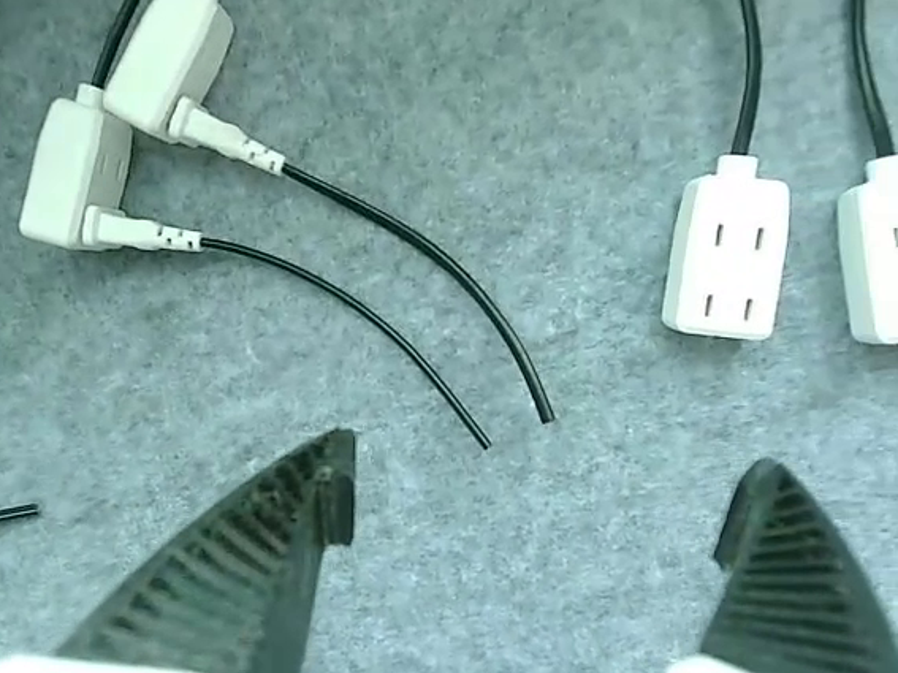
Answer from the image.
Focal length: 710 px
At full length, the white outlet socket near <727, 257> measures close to 2.2 inches.
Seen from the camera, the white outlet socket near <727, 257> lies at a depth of 8.7 inches.
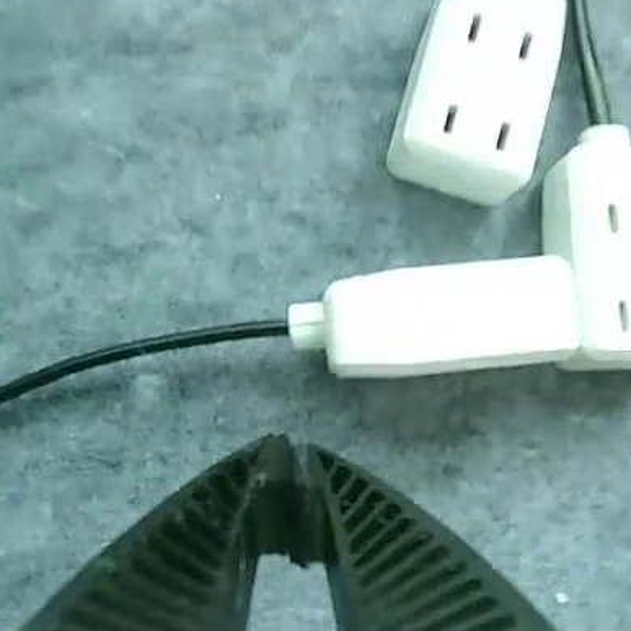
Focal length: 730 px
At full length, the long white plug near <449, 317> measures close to 2.2 inches.
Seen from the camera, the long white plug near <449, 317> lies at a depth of 5.6 inches.
